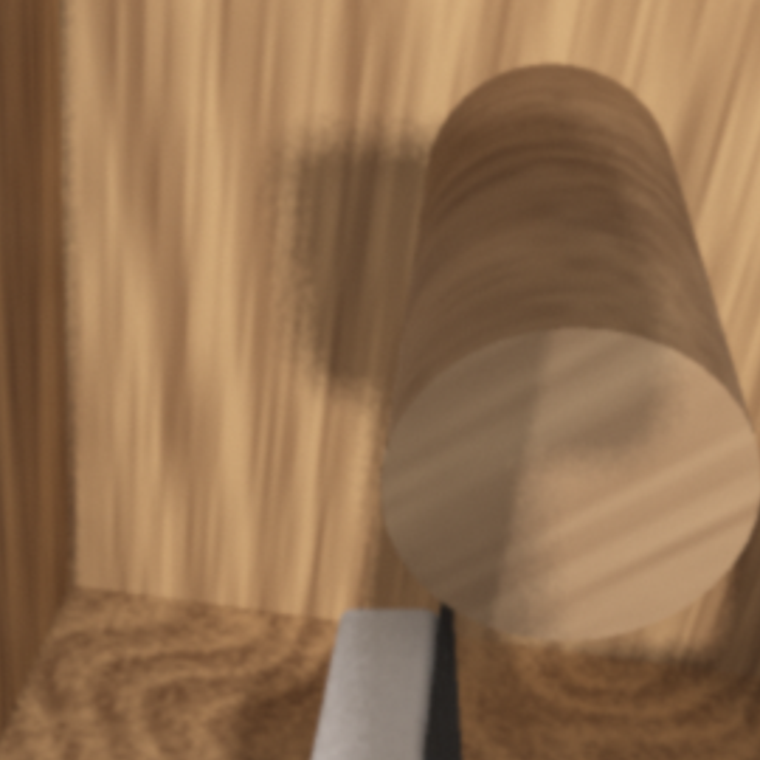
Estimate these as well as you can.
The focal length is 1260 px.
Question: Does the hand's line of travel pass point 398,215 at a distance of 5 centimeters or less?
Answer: Yes.

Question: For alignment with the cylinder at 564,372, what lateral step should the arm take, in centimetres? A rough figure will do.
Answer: Left by 1 centimeter.

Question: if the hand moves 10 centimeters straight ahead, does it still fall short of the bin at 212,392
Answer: No.

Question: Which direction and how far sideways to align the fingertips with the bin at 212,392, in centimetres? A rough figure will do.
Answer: Left by 5 centimeters.

